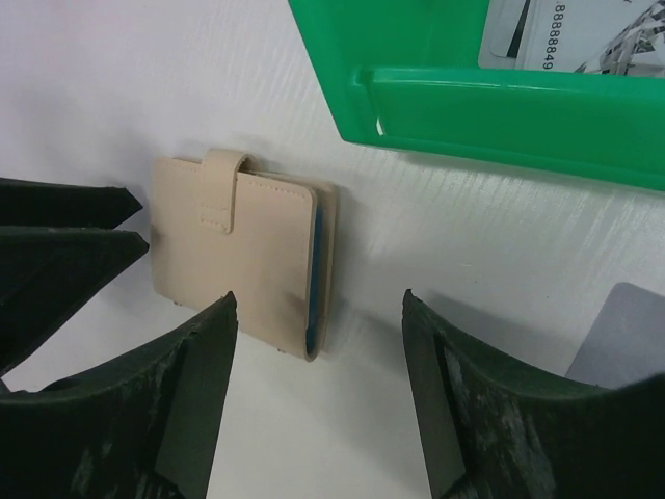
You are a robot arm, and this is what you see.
### Quick one: lateral offset from the jaws to the glossy green bin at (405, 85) in millimetres? Leave out the unit. Count left as positive.
-24

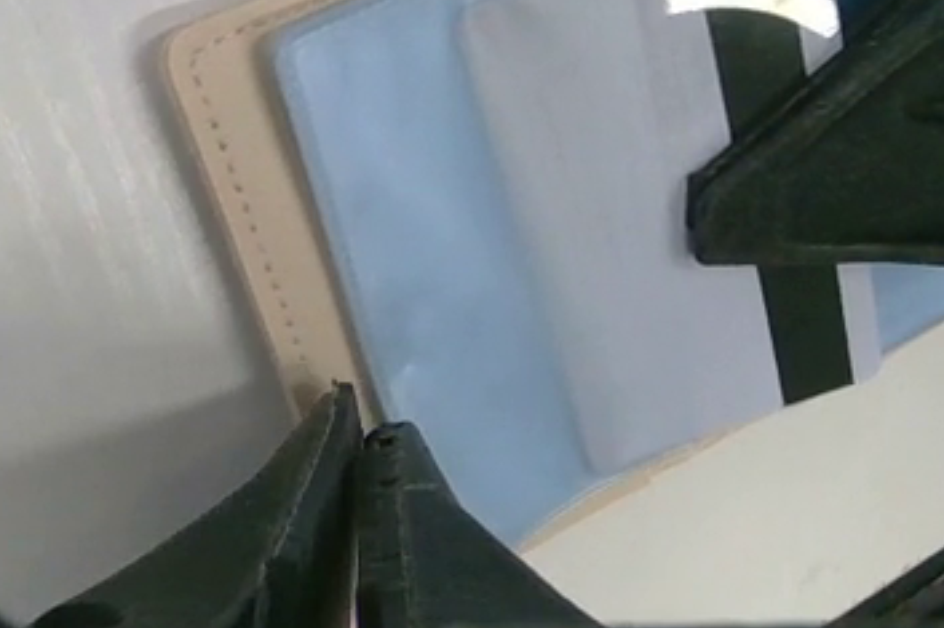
### Quick one: lateral offset from the jaws to the striped credit card in millimetres? Leave out the unit. Use signs: + is left.
-40

